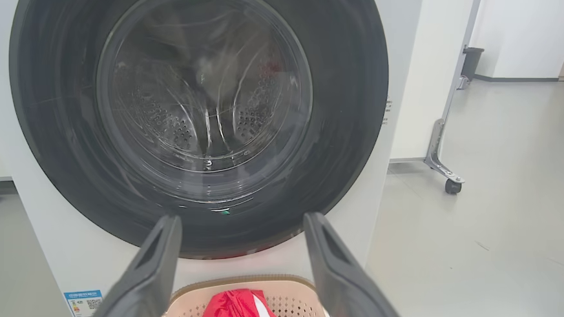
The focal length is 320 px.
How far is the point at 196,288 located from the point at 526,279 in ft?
3.31

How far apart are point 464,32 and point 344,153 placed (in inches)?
37.26

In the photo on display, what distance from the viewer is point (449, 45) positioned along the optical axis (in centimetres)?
116.8

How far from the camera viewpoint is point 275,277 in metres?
0.57

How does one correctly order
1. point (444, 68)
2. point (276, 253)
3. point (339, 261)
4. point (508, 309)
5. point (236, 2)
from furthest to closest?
point (444, 68), point (508, 309), point (276, 253), point (236, 2), point (339, 261)

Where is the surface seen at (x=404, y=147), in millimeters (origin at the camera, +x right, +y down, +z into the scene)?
(473, -39, 1309)

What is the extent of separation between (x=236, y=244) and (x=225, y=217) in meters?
0.05

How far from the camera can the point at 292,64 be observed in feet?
1.50

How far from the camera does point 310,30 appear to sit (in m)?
0.42

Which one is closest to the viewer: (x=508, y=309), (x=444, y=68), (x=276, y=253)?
(x=276, y=253)

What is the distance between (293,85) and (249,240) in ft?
0.81

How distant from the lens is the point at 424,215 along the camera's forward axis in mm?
1226

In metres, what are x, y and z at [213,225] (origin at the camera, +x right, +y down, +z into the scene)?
(-0.107, 0.106, 0.482)

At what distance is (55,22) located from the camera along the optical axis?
349 millimetres

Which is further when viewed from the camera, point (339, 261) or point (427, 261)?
point (427, 261)

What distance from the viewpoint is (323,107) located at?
465 mm

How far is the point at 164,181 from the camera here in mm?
470

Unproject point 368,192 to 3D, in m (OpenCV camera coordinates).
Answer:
(0.149, 0.060, 0.568)

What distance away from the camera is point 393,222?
1142 millimetres

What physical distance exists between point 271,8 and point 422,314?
76.2cm

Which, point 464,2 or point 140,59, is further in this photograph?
point 464,2

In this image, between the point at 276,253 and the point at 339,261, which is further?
the point at 276,253

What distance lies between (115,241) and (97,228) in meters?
0.04
